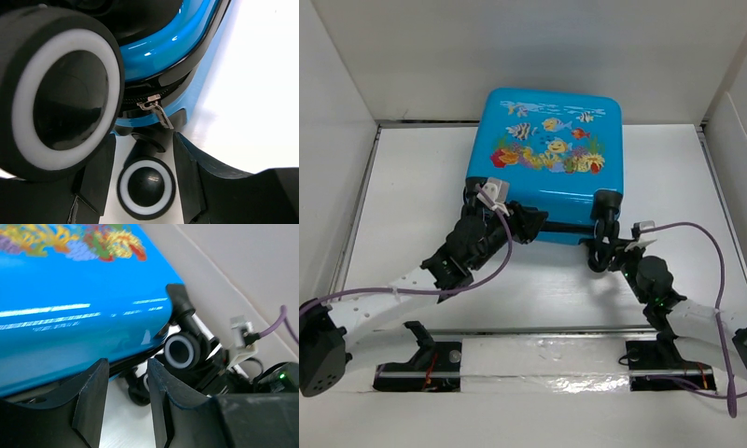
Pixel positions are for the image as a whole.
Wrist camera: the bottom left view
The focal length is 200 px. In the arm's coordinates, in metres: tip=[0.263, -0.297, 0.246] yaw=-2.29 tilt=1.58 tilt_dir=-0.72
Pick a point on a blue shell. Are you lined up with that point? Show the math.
Blue shell: pixel (61, 290)
Going straight down, the gripper lands at: (116, 373)
Offset right in the picture ~ -0.059 m
Offset up in the picture ~ 0.068 m
Picture right, in the arm's axes = (cos(yaw), sin(yaw)) = (cos(-2.29), sin(-2.29)) = (-0.659, -0.752)
Picture up, in the arm's axes = (-sin(yaw), cos(yaw)) = (0.752, -0.659)
Move = offset right * picture right + offset up * picture up = -0.059 * (-0.659, -0.752) + 0.068 * (0.752, -0.659) = (0.090, 0.000) m
Goal = tip + move = (0.263, -0.297) + (0.090, 0.000) = (0.353, -0.297) m
Distance to move = sqrt(0.090**2 + 0.000**2) = 0.090 m
Lined up (within 0.02 m)? 0.090 >= 0.02, so no
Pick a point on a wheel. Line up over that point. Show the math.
Wheel: pixel (181, 351)
Going straight down, the gripper lands at: (116, 373)
Offset right in the picture ~ 0.107 m
Offset up in the picture ~ 0.082 m
Picture right, in the arm's axes = (cos(yaw), sin(yaw)) = (cos(-2.29), sin(-2.29)) = (-0.659, -0.752)
Picture up, in the arm's axes = (-sin(yaw), cos(yaw)) = (0.752, -0.659)
Move = offset right * picture right + offset up * picture up = 0.107 * (-0.659, -0.752) + 0.082 * (0.752, -0.659) = (-0.009, -0.135) m
Goal = tip + move = (0.263, -0.297) + (-0.009, -0.135) = (0.254, -0.432) m
Distance to move = sqrt((-0.009)**2 + (-0.135)**2) = 0.135 m
Lined up already (within 0.02 m)? 0.135 >= 0.02, so no
